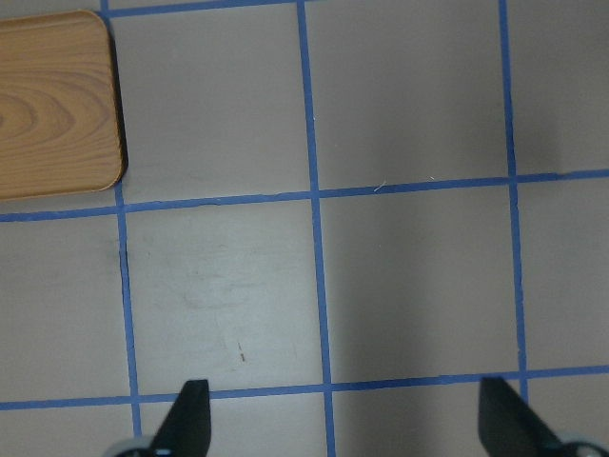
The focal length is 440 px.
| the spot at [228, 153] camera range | 0.540 m |
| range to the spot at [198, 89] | 0.539 m |
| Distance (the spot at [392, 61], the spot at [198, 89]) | 0.239 m |
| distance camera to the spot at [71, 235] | 0.545 m |
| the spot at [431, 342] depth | 0.541 m |
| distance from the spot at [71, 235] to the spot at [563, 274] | 0.607 m |
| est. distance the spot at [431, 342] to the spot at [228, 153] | 0.340 m |
